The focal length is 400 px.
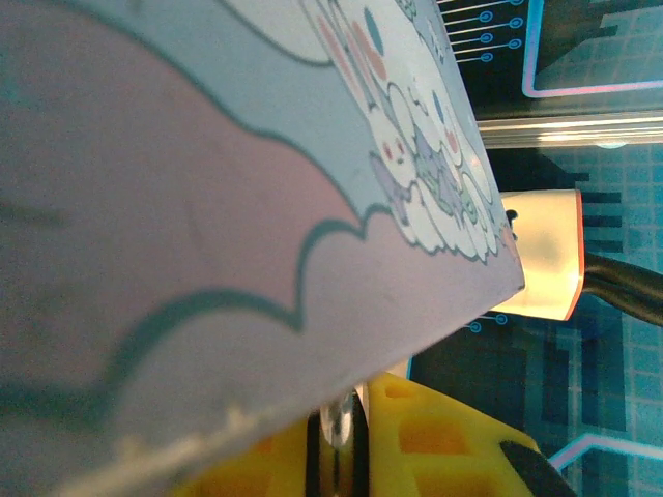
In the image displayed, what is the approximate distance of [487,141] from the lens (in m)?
0.762

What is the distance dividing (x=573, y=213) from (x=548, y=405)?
0.307m

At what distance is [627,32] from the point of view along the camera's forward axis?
539 millimetres

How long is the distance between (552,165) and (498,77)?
189 mm

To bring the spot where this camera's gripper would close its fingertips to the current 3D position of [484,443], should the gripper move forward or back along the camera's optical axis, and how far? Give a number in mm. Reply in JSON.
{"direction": "back", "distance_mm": 31}

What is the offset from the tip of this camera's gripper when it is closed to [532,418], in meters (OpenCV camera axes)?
(0.293, 0.216, 0.491)

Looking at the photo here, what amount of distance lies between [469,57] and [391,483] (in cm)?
68.9

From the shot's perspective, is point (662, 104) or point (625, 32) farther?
point (662, 104)

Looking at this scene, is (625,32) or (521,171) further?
(521,171)

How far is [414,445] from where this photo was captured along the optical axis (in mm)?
70

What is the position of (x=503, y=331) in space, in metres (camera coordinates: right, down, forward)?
(0.276, 0.134, 0.642)

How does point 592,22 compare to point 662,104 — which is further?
point 662,104

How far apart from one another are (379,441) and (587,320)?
0.666 meters

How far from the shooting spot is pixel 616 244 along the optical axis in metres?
0.628

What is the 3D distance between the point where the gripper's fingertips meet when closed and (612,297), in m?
0.504

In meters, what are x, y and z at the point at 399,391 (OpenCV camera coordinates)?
(0.014, 0.029, 0.080)

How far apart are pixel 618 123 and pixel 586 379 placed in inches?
16.70

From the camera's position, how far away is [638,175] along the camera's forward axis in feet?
2.143

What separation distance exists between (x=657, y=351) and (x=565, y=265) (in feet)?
0.935

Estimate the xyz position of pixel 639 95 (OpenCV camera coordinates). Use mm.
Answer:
(486, -240, 628)

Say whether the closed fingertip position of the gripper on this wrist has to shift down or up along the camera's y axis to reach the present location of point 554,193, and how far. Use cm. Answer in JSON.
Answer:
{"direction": "up", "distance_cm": 9.8}

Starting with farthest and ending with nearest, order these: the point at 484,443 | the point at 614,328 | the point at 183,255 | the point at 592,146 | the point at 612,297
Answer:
the point at 592,146 → the point at 614,328 → the point at 612,297 → the point at 484,443 → the point at 183,255

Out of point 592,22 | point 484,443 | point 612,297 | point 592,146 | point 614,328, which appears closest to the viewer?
point 484,443

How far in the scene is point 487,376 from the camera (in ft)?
2.053

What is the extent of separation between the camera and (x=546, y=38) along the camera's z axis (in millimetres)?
570

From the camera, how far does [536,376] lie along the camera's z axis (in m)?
0.603

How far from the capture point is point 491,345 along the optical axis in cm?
64.1
